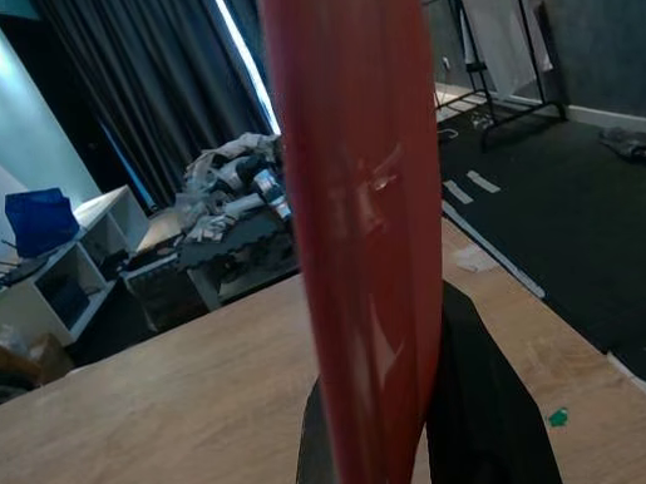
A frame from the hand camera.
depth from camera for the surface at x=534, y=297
around 41.2 cm

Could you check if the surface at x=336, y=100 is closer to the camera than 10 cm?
yes

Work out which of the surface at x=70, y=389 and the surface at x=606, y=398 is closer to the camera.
the surface at x=606, y=398

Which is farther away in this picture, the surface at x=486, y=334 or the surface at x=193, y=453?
the surface at x=193, y=453

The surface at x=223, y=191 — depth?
around 192.3 cm

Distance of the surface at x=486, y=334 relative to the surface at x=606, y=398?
around 27.5 cm

